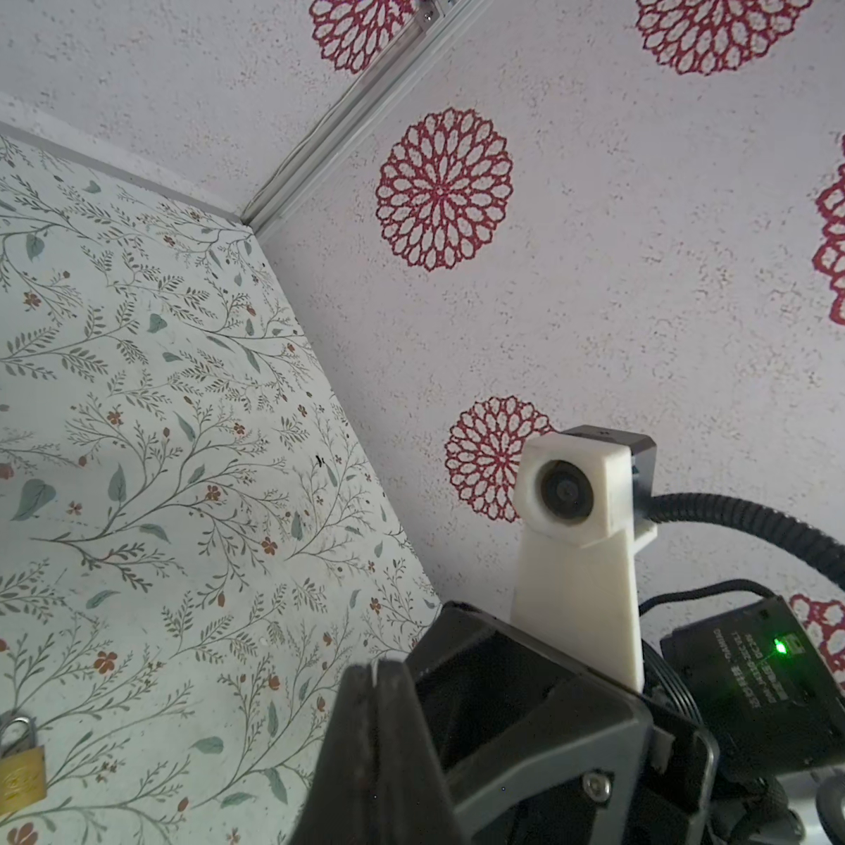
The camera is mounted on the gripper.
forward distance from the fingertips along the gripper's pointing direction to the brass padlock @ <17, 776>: 8 cm
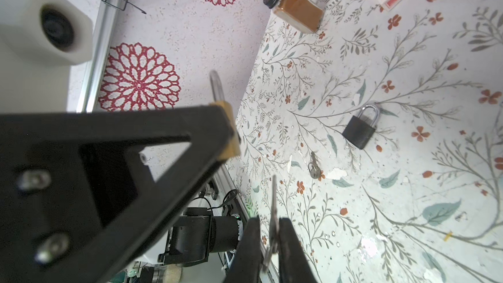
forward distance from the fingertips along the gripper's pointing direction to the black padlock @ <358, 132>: 14 cm
